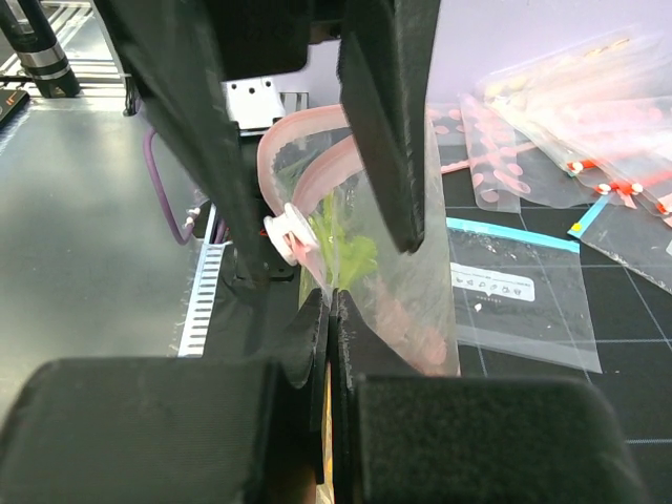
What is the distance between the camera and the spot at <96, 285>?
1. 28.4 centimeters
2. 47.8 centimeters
2.

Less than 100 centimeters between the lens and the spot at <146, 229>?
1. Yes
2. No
1.

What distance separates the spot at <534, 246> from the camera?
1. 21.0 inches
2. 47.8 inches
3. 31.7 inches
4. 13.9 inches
1.

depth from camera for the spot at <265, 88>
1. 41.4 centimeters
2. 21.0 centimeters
1.

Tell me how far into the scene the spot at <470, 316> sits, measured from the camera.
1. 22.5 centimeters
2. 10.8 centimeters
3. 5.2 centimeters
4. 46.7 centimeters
4.

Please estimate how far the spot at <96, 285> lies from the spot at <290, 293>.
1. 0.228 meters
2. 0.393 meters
1.

